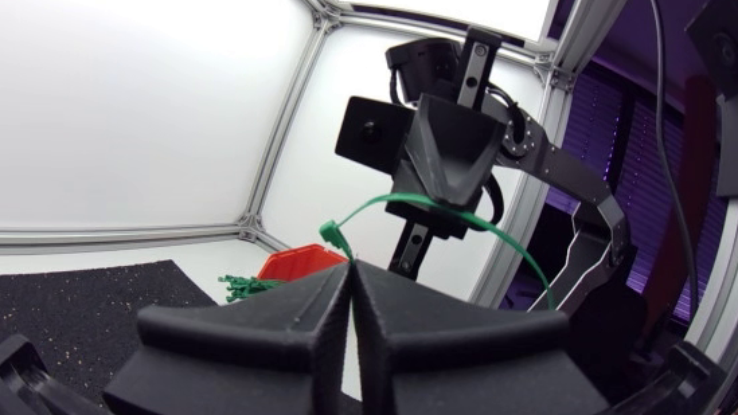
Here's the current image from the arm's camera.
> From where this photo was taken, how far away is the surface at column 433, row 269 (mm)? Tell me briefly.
The surface at column 433, row 269 lies at roughly 772 mm from the camera.
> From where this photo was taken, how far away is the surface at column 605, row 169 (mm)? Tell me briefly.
The surface at column 605, row 169 lies at roughly 2002 mm from the camera.
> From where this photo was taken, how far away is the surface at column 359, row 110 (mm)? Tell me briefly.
The surface at column 359, row 110 lies at roughly 197 mm from the camera.
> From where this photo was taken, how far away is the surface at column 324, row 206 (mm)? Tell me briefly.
The surface at column 324, row 206 lies at roughly 874 mm from the camera.
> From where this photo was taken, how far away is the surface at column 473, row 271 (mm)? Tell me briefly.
The surface at column 473, row 271 lies at roughly 737 mm from the camera.
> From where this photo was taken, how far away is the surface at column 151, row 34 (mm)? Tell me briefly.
The surface at column 151, row 34 lies at roughly 421 mm from the camera.
